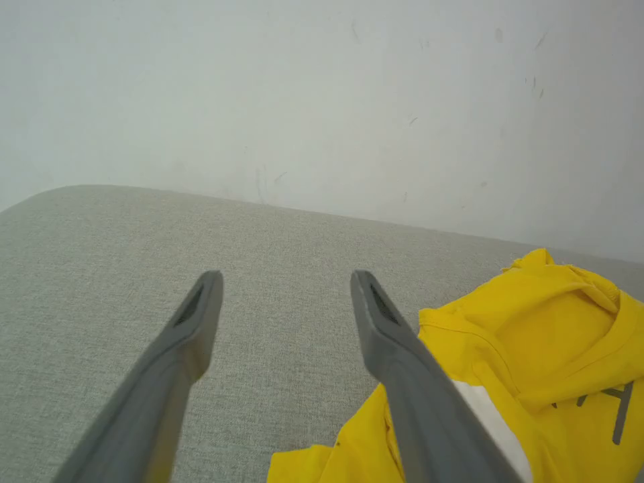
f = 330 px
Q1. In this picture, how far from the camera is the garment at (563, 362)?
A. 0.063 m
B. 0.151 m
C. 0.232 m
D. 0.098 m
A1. C. 0.232 m

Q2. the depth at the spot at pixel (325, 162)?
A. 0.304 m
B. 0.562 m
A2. B. 0.562 m

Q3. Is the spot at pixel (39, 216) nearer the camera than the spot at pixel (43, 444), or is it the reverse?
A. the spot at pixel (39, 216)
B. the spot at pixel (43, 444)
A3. B. the spot at pixel (43, 444)

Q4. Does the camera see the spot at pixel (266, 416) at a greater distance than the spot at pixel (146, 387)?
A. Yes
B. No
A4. A. Yes

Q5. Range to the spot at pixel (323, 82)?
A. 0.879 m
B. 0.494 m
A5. B. 0.494 m

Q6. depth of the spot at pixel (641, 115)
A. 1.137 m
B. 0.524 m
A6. B. 0.524 m

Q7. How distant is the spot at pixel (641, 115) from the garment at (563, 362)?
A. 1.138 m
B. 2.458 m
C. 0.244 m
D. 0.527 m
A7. D. 0.527 m

